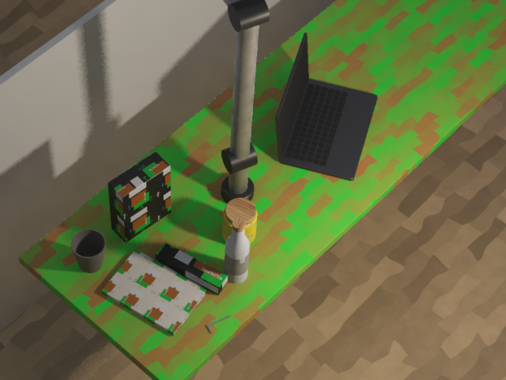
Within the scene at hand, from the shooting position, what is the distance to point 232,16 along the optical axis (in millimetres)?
2974

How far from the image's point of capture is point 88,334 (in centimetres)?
399.8

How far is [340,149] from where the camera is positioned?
3644mm

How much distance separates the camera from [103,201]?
138.97 inches

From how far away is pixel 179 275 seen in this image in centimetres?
339.5

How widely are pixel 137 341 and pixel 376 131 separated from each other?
90.9 cm

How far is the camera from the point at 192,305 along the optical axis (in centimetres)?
334.7

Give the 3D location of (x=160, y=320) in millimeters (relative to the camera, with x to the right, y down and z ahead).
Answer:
(-226, 319, 3320)

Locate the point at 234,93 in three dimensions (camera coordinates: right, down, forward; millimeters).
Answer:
(-44, -227, 3197)

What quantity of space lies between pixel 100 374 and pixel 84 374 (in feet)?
0.157

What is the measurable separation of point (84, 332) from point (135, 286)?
0.686 m

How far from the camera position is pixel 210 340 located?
10.855ft

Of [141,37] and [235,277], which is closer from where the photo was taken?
[235,277]

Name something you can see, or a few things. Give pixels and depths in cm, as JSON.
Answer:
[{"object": "laptop", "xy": [322, 123], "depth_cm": 369.2}, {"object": "cup", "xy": [88, 249], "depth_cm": 342.2}]

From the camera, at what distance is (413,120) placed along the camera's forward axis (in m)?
3.726

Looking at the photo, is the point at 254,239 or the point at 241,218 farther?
the point at 254,239

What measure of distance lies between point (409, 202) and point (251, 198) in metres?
0.932

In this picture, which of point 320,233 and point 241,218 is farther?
point 320,233
